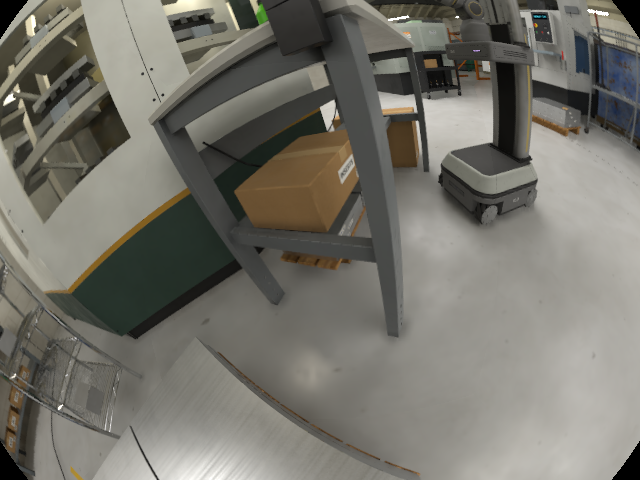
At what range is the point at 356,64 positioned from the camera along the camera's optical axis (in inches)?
8.56

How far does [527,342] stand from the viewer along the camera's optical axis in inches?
18.79

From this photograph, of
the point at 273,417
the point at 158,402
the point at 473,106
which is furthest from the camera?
the point at 473,106

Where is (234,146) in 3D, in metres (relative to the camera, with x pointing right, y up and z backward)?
(-0.288, 0.315, -0.686)

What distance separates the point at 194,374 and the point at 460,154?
1.46m

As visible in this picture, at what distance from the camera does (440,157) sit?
148.9cm

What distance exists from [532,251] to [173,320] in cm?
185.4

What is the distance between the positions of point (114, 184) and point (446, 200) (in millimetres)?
1613

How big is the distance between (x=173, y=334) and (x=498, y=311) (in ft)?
4.88

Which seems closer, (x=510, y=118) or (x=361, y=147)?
(x=361, y=147)

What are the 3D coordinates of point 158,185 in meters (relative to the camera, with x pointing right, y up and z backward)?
(-0.665, 0.225, -0.756)

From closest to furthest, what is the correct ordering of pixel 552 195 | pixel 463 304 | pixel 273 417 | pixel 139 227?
pixel 273 417 → pixel 463 304 → pixel 139 227 → pixel 552 195

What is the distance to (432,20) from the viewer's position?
6.48m

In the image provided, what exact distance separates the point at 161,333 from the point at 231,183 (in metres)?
0.93

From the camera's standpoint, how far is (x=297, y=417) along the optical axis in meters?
0.47

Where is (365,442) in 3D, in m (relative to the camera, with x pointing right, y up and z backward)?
(0.131, -0.582, -0.462)

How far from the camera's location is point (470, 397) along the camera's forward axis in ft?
1.48

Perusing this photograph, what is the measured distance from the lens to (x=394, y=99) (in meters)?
3.63

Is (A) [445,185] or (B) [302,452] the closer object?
(B) [302,452]

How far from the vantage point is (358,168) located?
329mm

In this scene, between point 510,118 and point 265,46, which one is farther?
point 510,118

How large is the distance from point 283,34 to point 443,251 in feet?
3.12

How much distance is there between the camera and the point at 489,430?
0.35 m
